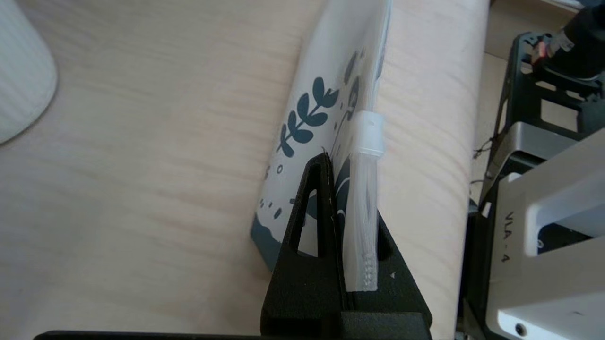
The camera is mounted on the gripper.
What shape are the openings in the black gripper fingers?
They are roughly triangular.
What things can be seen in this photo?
There is a black gripper, a clear plastic piece with a white end, a leaf-patterned item, part of a rounded white object, a pale wooden surface, and some white and black robotic hardware.
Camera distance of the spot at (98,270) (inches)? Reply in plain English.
The distance between the lens and the spot at (98,270) is 5.5 inches.
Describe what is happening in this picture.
A black gripper is closed around a clear plastic piece with a white end, in front of a white and dark blue-grey item with a leaf pattern on a pale wooden surface.
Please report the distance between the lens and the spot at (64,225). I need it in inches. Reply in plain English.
Relative to the camera, the spot at (64,225) sits at a depth of 5.7 inches.
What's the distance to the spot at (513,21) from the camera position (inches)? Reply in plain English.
From where the picture was taken, the spot at (513,21) is about 50.2 inches away.
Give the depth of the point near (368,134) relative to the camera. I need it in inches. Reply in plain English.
Relative to the camera, the point near (368,134) sits at a depth of 3.2 inches.
